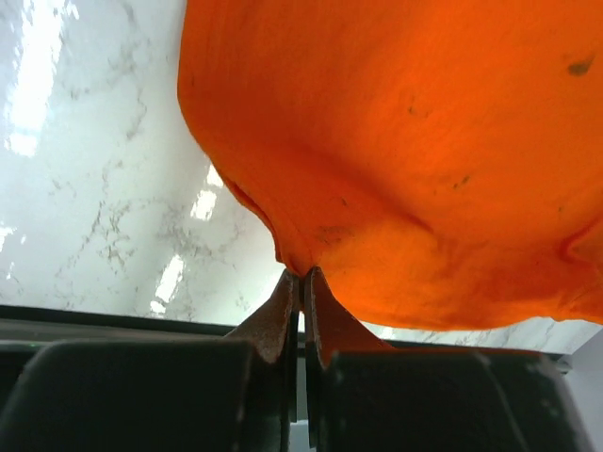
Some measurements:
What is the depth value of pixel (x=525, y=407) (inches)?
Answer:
Its depth is about 1.2 in.
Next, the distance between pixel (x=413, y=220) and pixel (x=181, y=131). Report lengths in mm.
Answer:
Straight line: 192 mm.
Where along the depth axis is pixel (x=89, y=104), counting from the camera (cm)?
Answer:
The camera is 18.5 cm from pixel (x=89, y=104).
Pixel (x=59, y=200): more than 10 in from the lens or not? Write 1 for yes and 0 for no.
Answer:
0
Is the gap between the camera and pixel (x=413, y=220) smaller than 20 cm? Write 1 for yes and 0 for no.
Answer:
0
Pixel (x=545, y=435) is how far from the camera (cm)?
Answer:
The depth is 2.9 cm.
